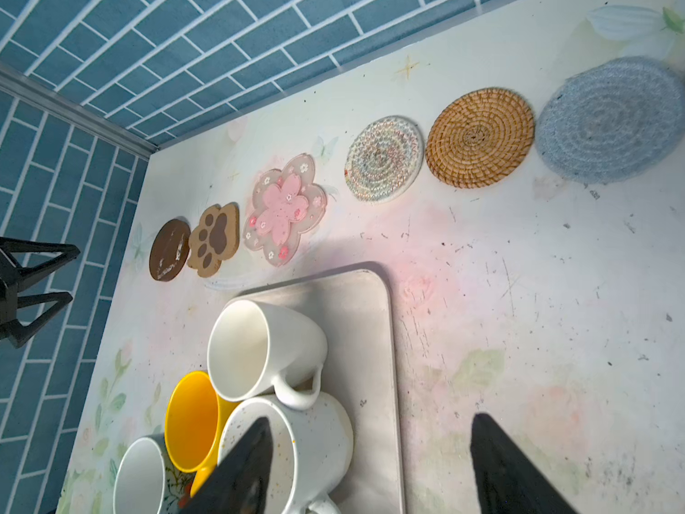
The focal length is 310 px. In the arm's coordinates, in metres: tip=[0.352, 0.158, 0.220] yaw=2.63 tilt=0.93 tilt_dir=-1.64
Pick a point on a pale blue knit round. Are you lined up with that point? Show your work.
Pale blue knit round: at (613, 121)
Spot straight below the gripper: (485, 393)
Gap right in the image ≈ 0.135 m
Gap up in the image ≈ 0.205 m
Image right, in the arm's axes = (cos(yaw), sin(yaw)) = (cos(2.63), sin(2.63)) = (-0.872, 0.490)
Image up, in the arm's axes = (-sin(yaw), cos(yaw)) = (-0.490, -0.872)
Move = gap right × image right + gap up × image up = 0.135 × (-0.872, 0.490) + 0.205 × (-0.490, -0.872) = (-0.218, -0.113) m
Goal = tip + move = (0.352, 0.158) + (-0.218, -0.113) = (0.134, 0.045) m
Length of the move = √((-0.218)² + (-0.113)²) = 0.246 m
Lined up (within 0.02 m)? 0.246 ≥ 0.02, so no
